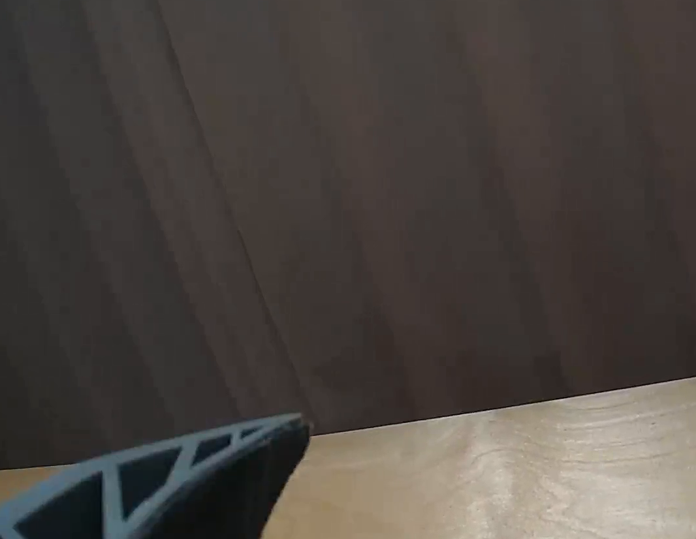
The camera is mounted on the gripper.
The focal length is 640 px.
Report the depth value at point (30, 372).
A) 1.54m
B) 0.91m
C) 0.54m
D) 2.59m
A

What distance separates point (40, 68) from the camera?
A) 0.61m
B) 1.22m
B

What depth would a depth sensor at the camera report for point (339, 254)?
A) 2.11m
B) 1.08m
B

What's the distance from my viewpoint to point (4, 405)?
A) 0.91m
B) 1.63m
B

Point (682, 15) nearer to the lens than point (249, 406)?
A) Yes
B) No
A

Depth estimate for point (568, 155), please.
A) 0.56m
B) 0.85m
B

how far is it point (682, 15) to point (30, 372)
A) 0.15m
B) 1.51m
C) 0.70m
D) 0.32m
B

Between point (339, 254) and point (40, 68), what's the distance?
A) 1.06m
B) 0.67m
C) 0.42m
B

